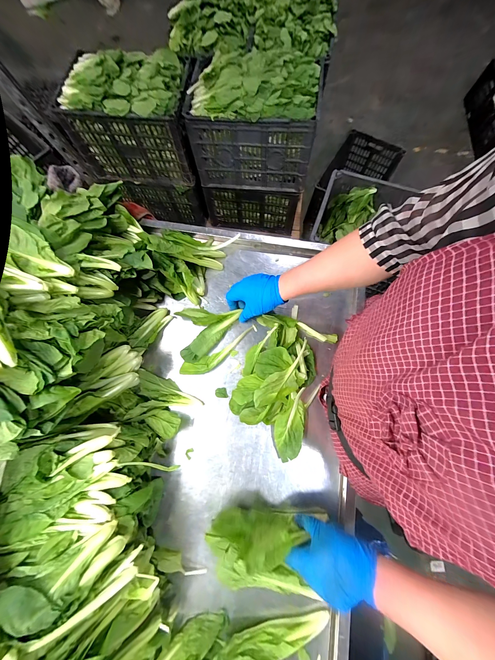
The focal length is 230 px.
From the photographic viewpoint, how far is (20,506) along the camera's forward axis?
0.32 meters

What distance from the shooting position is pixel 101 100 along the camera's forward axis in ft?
2.70

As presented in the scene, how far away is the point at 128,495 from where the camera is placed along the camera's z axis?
36.8 centimetres

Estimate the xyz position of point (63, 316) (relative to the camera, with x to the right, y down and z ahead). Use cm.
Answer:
(-29.3, -2.1, 37.0)

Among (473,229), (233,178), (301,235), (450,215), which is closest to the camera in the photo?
(473,229)

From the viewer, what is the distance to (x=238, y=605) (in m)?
0.42

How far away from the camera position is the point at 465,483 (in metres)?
0.16

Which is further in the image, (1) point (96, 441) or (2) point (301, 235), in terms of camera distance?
(2) point (301, 235)

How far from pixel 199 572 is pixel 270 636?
14.5 centimetres

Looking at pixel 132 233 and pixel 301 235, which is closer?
pixel 132 233

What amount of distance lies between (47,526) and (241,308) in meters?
0.46

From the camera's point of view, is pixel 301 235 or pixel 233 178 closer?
pixel 233 178

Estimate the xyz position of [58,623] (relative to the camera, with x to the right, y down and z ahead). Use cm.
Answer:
(-22.7, 35.3, 28.0)

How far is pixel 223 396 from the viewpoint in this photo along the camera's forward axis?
1.596 feet

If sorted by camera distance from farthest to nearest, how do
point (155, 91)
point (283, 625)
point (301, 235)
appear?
point (301, 235) → point (155, 91) → point (283, 625)

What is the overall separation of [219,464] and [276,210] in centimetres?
116.8

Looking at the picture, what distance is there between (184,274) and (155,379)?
0.23 meters

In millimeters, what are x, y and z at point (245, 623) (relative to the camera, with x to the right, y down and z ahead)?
(-3, 507, 402)

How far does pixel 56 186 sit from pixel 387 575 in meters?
0.91

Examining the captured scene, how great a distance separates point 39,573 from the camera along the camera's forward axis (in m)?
0.30

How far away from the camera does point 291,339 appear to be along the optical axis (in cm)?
50.0

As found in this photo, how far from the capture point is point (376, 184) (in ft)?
2.85

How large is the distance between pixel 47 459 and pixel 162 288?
0.34 meters
